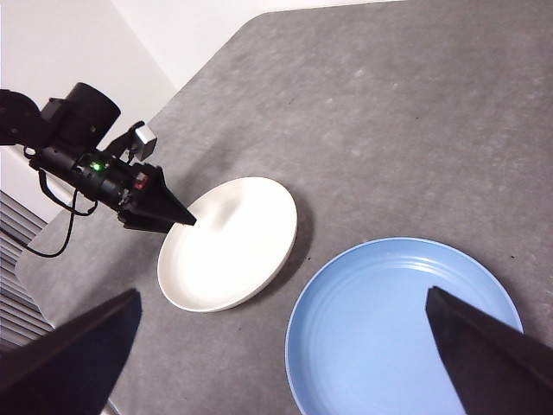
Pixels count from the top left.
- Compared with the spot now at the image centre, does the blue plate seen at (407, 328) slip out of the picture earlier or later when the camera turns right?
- Later.
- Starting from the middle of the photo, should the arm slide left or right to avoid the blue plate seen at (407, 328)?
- Left.
